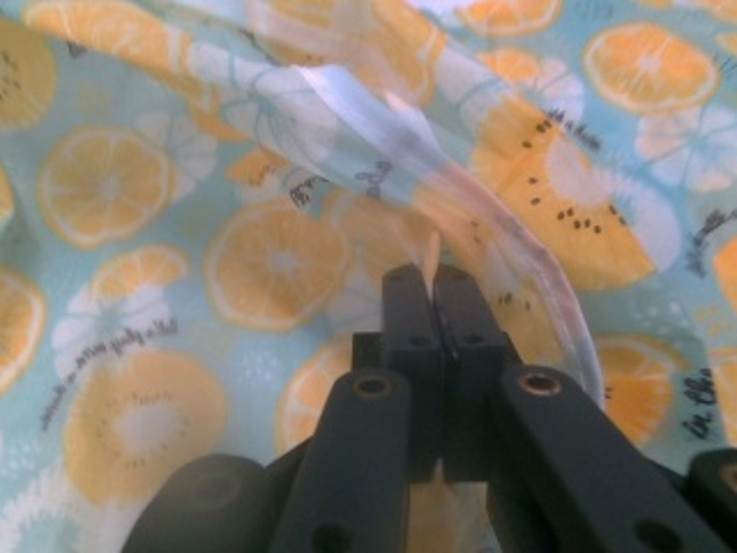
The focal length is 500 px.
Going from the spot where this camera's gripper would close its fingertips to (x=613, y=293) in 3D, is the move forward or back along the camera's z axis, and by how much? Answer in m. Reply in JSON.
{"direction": "forward", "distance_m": 0.026}

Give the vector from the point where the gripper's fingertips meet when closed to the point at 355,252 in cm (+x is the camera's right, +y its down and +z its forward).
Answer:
(-1.5, -1.4, 4.8)

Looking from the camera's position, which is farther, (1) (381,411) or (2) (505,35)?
(2) (505,35)

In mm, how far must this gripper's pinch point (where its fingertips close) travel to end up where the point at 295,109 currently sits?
65

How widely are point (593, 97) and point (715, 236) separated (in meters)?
0.073

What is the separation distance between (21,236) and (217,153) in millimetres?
73

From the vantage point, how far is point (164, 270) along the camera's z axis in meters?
0.167

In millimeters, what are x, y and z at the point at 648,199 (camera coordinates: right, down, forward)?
(101, -28, 178)

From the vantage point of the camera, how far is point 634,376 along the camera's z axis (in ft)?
0.441

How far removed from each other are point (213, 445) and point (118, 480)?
23mm

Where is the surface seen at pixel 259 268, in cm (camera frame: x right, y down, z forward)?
(-3.6, -0.3, 16.5)

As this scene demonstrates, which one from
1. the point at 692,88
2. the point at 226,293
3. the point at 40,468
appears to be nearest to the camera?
the point at 40,468

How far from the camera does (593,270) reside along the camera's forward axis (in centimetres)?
13.9

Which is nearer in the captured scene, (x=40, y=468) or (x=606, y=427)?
(x=606, y=427)

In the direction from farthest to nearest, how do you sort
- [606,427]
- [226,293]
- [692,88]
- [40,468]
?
1. [692,88]
2. [226,293]
3. [40,468]
4. [606,427]

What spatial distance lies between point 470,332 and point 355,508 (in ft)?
0.122

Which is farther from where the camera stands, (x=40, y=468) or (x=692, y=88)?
(x=692, y=88)

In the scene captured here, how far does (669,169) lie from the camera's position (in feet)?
0.600

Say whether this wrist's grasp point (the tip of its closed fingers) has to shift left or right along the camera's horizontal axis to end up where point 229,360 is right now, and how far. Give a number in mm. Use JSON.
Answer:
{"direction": "left", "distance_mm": 51}

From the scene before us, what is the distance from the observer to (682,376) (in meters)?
0.137

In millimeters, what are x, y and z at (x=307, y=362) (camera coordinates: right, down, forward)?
(-17, 24, 141)

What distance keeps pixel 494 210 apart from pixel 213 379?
0.289 ft

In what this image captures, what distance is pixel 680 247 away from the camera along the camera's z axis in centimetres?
16.7

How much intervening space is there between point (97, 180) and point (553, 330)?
6.26 inches

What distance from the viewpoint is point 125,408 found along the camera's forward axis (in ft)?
0.441

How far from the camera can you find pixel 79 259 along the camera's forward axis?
0.558 feet

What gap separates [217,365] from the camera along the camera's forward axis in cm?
14.4
